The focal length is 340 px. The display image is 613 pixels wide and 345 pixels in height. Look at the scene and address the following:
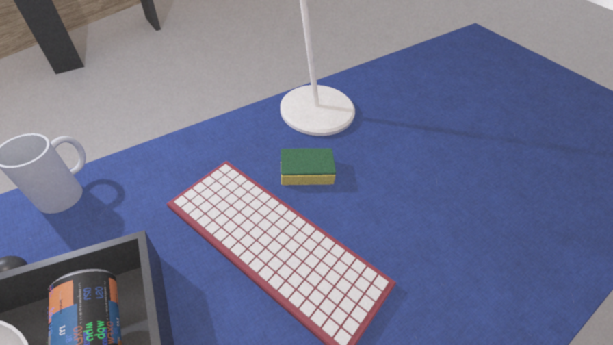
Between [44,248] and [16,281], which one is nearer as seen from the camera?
[16,281]

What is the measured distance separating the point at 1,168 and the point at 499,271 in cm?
73.4

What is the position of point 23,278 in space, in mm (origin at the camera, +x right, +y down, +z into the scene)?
(-343, 129, 410)

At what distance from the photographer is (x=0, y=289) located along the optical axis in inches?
15.99

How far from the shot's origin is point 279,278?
1.562ft

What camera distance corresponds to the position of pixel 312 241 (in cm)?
51.7

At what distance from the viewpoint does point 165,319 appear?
16.60 inches

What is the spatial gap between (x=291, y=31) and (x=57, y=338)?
2.63m

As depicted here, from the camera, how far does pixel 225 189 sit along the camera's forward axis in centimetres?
57.2

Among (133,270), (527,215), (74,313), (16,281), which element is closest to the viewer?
(74,313)

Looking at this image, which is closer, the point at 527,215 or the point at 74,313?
the point at 74,313

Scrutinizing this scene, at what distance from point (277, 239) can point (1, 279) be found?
13.20 inches

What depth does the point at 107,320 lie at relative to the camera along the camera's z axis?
0.36m

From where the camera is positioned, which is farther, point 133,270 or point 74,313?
point 133,270

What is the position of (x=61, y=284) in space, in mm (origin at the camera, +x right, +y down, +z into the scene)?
(-262, 120, 362)

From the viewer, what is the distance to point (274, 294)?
46.3 cm

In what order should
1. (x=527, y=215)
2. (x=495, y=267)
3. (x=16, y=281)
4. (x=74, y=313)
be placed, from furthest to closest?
(x=527, y=215), (x=495, y=267), (x=16, y=281), (x=74, y=313)

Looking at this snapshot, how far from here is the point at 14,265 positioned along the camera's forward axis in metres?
0.45

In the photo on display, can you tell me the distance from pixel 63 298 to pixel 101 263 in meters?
0.10

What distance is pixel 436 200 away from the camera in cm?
60.5

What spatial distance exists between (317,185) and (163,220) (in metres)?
0.27

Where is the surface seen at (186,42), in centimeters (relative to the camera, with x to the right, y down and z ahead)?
(-86.7, -94.1, 244.1)

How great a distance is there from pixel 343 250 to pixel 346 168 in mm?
184
